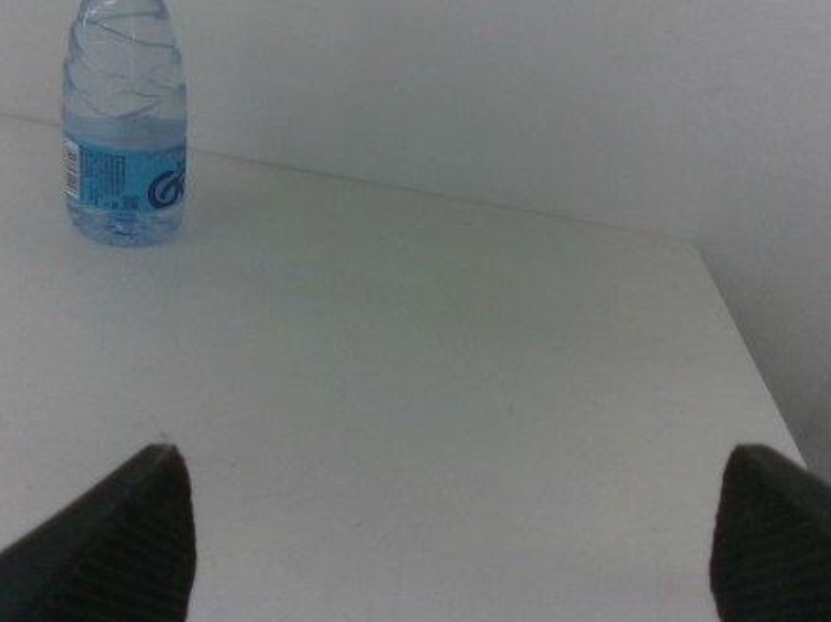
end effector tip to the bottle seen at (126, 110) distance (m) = 0.399
